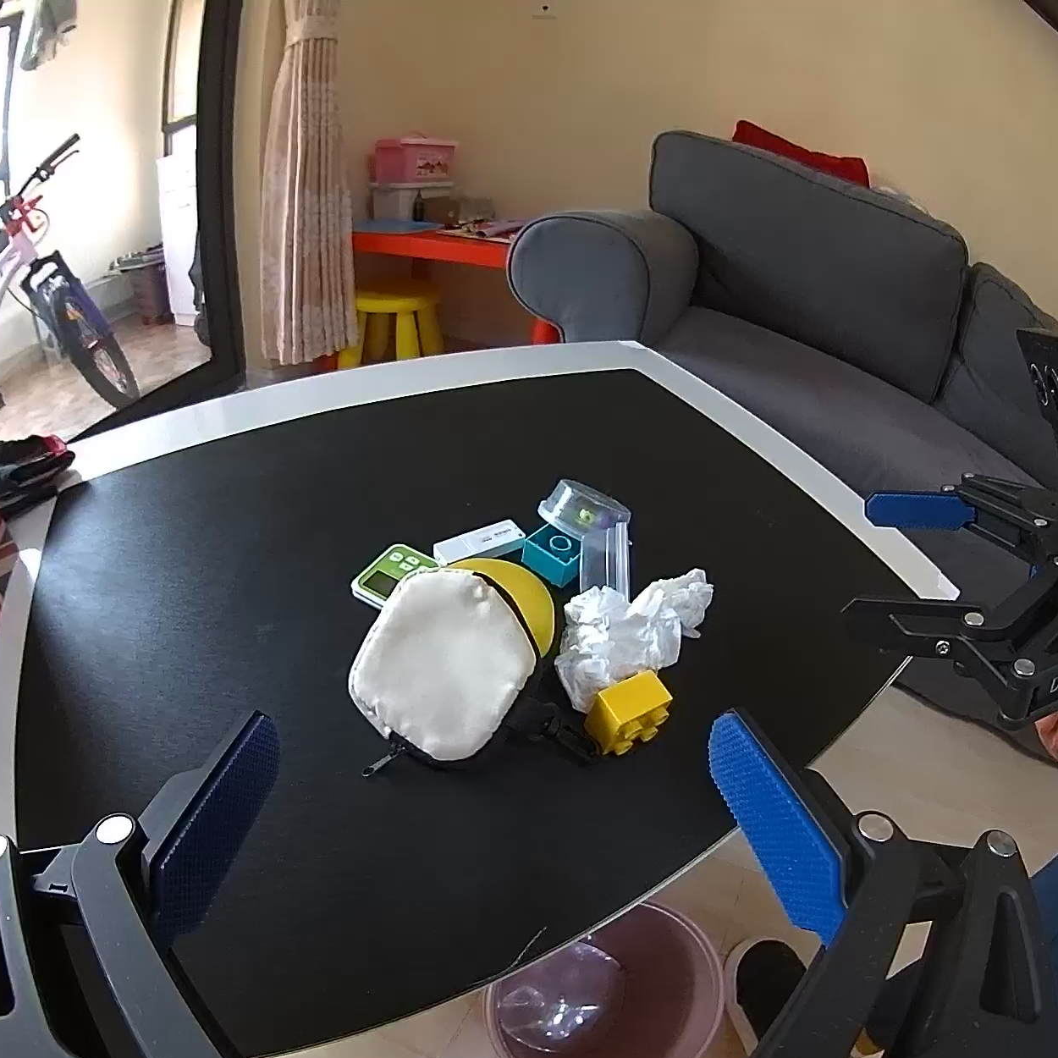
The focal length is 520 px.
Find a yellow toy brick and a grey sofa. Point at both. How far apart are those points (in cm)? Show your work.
Yellow toy brick: at (631, 709), depth ~ 21.9 cm
Grey sofa: at (812, 280), depth ~ 85.1 cm
Difference across the image ~ 94.3 cm
Depth difference = 85.1 - 21.9 = 63.2 cm
Total distance = sqrt(difference across the image**2 + depth difference**2) = sqrt(94.3**2 + 63.2**2) = 113.5 cm
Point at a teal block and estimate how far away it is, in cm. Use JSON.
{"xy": [558, 553], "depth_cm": 30.5}
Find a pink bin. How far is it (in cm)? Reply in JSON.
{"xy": [604, 1000], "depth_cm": 45.0}
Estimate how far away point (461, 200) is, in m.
1.293
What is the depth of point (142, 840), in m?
0.063
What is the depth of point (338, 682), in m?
0.251
